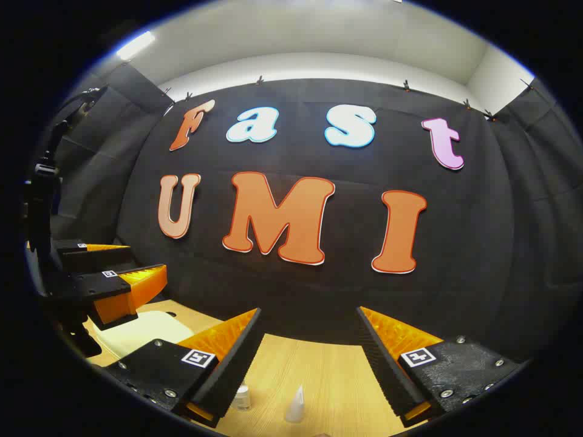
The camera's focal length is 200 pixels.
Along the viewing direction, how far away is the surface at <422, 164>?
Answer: approximately 54 cm
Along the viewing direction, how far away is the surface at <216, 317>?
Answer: approximately 66 cm
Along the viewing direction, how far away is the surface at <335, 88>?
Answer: approximately 64 cm
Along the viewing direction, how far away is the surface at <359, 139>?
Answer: approximately 60 cm
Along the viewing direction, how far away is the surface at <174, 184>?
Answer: approximately 71 cm
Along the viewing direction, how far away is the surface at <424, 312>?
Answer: approximately 50 cm
